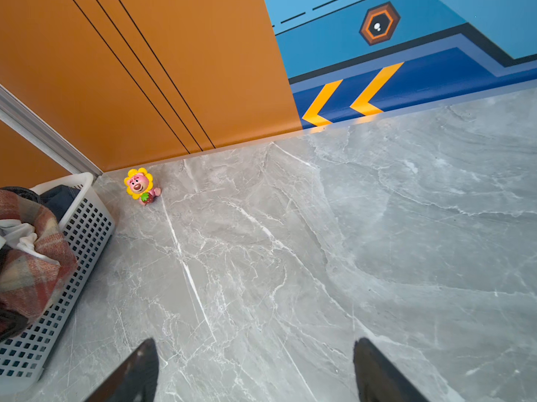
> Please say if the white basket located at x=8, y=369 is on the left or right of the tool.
Left, as far as I can tell.
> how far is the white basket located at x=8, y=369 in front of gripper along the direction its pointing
Approx. 14.6 cm.
